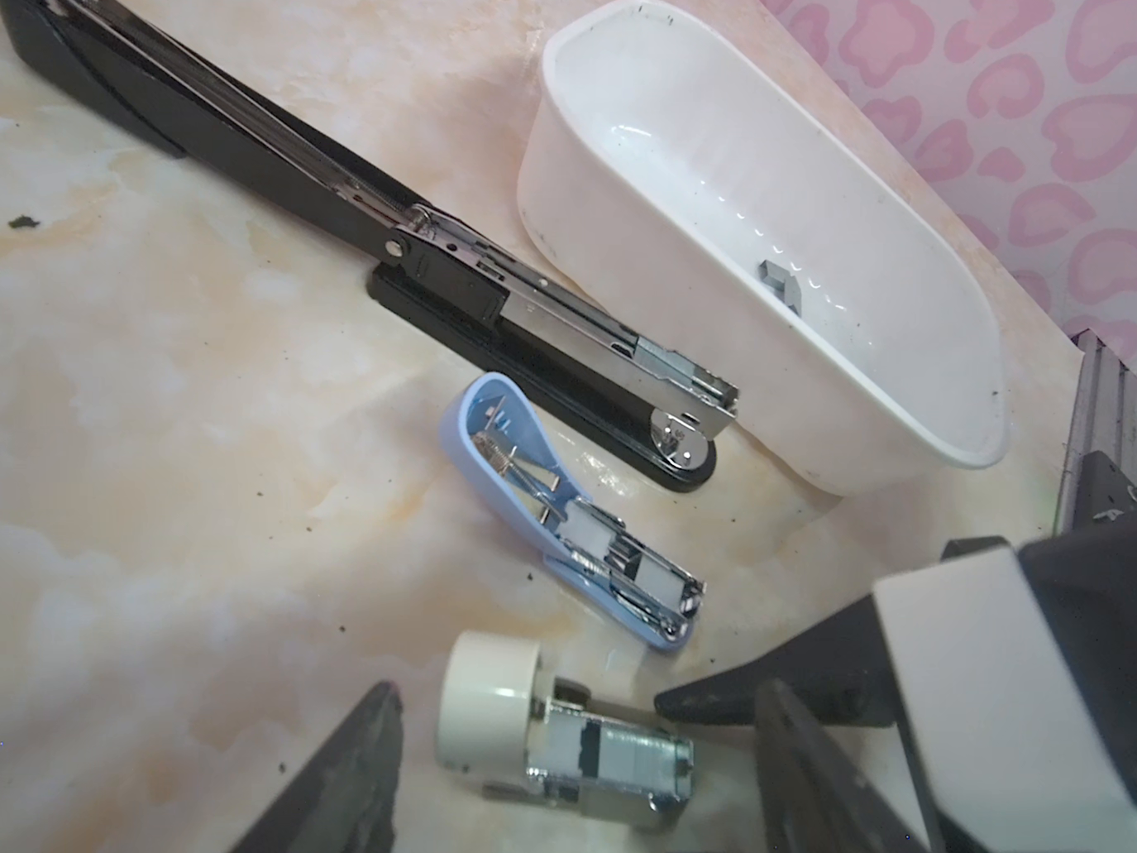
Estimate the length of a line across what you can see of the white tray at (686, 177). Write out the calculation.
Real size ≈ 22.4 cm
Edges: (541, 64), (989, 464)
Size in the image = √((989 − 541)² + (464 − 64)²) = 601 px
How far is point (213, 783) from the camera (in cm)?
12.7
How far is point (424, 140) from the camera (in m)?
0.26
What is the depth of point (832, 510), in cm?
26.5
